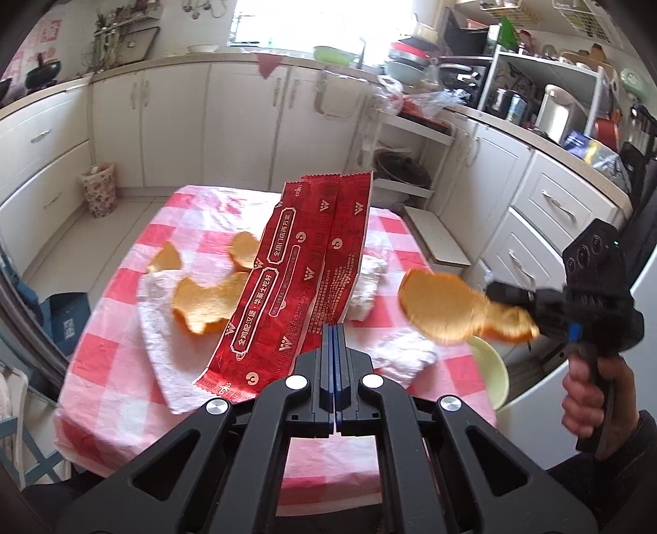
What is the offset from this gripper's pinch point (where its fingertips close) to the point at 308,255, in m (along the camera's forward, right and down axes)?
(0.014, -0.010, -0.041)

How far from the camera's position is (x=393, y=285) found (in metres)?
0.37

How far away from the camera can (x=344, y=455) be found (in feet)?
0.58

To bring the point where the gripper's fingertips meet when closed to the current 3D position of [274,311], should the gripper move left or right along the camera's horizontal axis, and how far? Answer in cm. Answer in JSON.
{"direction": "left", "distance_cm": 2.9}

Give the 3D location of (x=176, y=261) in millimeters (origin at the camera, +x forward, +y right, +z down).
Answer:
(294, -200, -7)

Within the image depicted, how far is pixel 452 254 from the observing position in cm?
83.4

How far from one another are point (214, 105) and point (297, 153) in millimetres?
477

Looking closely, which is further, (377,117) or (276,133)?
(276,133)

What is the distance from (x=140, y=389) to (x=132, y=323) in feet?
0.27

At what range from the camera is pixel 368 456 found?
178mm

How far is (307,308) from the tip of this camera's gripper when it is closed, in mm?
16

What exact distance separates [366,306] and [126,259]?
342mm

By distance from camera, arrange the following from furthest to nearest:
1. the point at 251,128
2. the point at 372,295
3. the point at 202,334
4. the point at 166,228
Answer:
the point at 251,128 → the point at 166,228 → the point at 372,295 → the point at 202,334

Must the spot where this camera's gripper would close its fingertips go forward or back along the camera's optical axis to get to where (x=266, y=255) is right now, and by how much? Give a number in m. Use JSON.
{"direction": "forward", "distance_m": 0.021}

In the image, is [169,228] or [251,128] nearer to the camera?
[169,228]

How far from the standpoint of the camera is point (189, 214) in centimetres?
39.3

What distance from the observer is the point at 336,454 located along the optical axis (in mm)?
177

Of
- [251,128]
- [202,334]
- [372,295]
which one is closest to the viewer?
[202,334]

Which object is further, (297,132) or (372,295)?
(297,132)

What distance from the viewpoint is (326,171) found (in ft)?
3.93

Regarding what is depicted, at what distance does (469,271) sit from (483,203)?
0.26 m

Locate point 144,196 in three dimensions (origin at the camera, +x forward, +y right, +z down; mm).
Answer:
(1126, -1042, -402)

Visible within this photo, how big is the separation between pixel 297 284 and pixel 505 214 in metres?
0.82

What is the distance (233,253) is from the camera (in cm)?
31.5

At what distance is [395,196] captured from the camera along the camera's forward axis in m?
1.11

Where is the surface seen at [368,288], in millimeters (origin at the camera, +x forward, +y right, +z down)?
(343, 57, 30)

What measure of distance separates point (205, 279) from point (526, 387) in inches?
46.31
